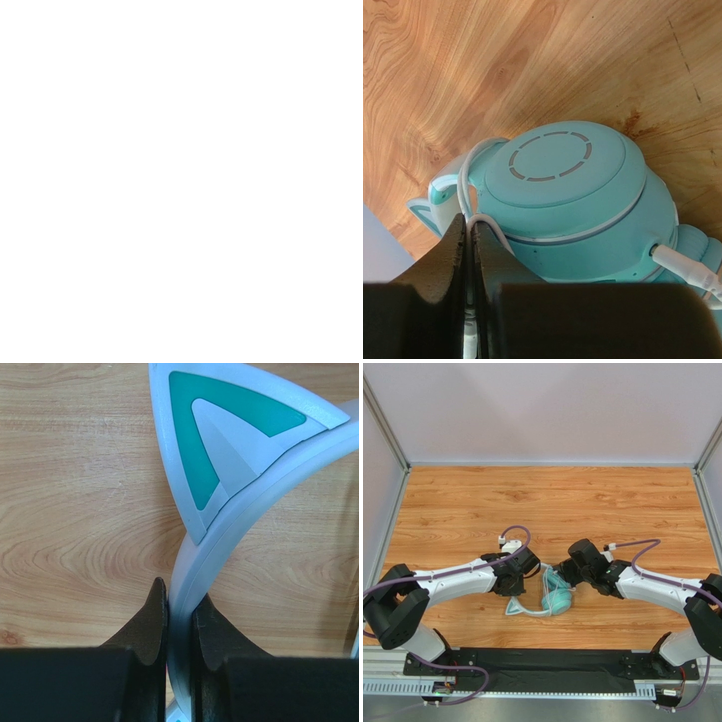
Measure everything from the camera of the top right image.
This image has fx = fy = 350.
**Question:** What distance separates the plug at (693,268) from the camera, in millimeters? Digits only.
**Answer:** 116

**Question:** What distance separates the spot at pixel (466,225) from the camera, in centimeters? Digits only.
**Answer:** 12.6

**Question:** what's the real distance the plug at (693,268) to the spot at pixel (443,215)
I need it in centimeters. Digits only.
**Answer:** 14.0

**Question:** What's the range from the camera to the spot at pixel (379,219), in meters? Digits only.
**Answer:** 0.666

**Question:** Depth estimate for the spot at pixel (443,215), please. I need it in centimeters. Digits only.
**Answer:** 20.8

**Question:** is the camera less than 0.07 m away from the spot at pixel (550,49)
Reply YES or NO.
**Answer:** NO

